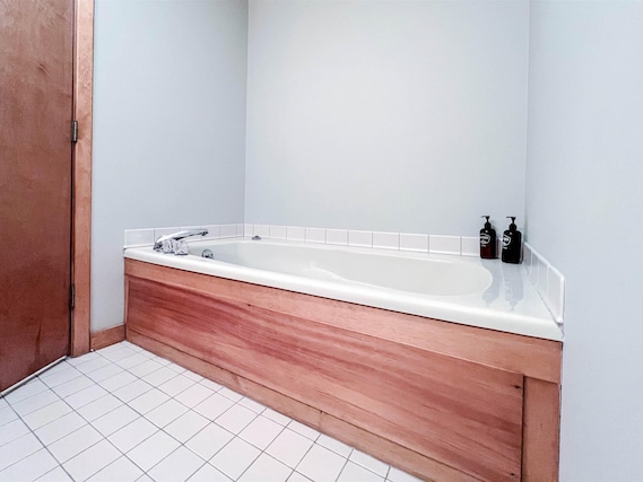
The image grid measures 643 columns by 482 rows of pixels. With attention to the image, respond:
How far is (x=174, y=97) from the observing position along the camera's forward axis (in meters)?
1.80

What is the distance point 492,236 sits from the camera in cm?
147

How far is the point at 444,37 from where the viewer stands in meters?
1.59

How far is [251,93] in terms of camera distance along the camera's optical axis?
2286 mm

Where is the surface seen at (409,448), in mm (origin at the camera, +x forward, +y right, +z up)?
(819, 248, -588)

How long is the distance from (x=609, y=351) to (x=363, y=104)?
1744mm

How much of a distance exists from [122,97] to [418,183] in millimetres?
1724

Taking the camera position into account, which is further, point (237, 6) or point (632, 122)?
point (237, 6)

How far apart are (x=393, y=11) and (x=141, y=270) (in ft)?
6.80

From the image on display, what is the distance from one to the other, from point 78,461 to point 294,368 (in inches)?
26.4

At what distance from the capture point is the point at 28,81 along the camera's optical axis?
3.88 feet

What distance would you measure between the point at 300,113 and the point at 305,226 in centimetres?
82

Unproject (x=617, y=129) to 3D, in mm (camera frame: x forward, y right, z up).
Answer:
(456, 457, 173)

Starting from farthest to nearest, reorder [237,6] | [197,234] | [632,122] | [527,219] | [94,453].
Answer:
1. [237,6]
2. [197,234]
3. [527,219]
4. [94,453]
5. [632,122]

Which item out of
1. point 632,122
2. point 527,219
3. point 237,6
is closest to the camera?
point 632,122

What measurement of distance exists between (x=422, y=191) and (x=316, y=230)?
73 cm

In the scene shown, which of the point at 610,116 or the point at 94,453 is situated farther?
the point at 94,453

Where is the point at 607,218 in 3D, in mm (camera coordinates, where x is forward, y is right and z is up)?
(473, 458, 36)

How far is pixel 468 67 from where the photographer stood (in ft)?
5.06

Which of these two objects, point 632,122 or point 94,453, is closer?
point 632,122

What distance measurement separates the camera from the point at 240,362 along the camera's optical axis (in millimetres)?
1166

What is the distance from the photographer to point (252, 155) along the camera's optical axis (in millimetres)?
2300

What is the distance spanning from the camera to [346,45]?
6.11ft
